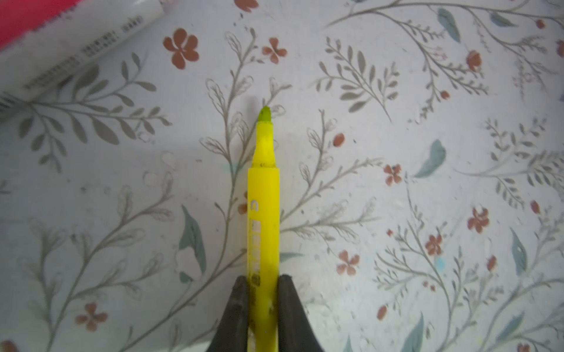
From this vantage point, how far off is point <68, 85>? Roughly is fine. Roughly 9 centimeters.
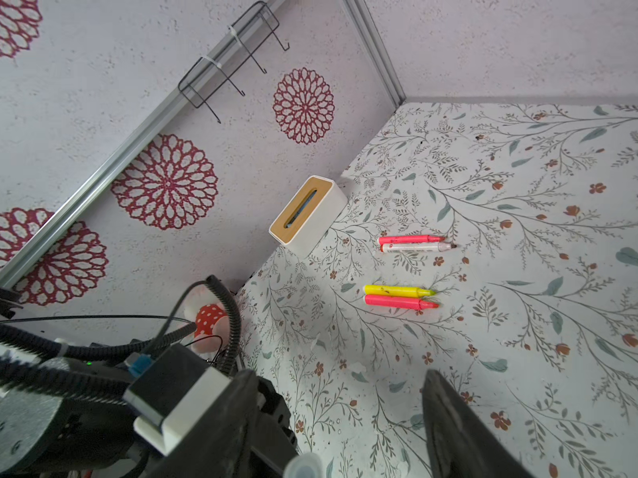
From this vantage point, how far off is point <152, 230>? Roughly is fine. Roughly 66 centimeters.
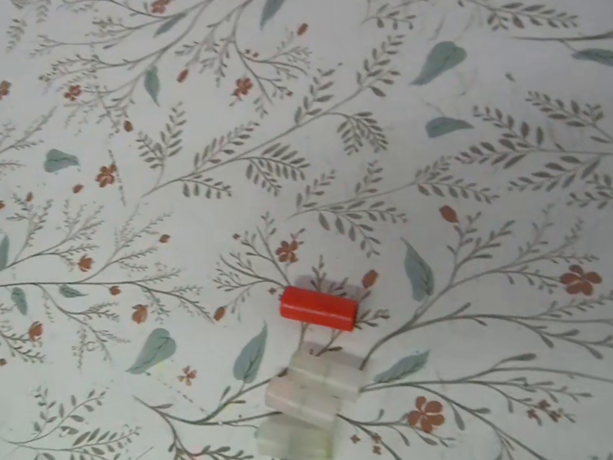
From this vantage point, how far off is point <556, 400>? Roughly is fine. Roughly 24 centimeters.
